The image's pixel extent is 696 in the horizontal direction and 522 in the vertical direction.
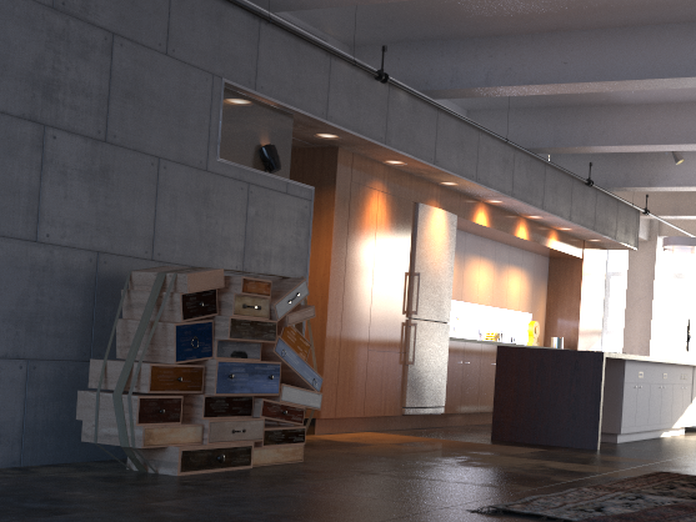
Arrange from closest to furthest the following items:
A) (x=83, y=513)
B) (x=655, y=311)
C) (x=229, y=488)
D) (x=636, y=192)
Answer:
(x=83, y=513) < (x=229, y=488) < (x=636, y=192) < (x=655, y=311)

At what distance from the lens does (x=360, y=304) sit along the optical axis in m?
10.9

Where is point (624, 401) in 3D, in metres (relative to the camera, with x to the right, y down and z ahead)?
(2.95, 1.50, 11.54)

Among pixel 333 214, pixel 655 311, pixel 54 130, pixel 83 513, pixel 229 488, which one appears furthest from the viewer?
pixel 655 311

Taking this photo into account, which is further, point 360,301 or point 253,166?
point 360,301

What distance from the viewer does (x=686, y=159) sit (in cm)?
1558

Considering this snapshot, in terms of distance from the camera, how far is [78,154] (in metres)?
7.10

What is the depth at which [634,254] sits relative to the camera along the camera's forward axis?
21.6m

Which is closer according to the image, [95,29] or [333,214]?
[95,29]

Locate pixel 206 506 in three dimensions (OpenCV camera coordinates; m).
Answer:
(-0.69, 1.21, 5.46)

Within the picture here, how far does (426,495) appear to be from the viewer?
6.32m

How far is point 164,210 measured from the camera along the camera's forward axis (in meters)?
7.77

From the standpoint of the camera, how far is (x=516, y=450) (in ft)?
32.5

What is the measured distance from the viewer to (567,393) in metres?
10.7

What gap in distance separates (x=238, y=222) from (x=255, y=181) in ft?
1.26

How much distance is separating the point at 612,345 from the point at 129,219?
61.6ft

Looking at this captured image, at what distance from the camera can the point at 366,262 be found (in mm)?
11037

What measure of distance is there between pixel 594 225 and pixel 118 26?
946 cm

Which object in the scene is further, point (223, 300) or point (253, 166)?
point (253, 166)

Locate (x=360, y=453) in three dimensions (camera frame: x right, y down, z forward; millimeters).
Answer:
(97, 1524, 8703)

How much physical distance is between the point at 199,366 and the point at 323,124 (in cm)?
322

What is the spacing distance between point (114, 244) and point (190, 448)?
4.87ft

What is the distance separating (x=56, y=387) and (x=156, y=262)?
118 cm
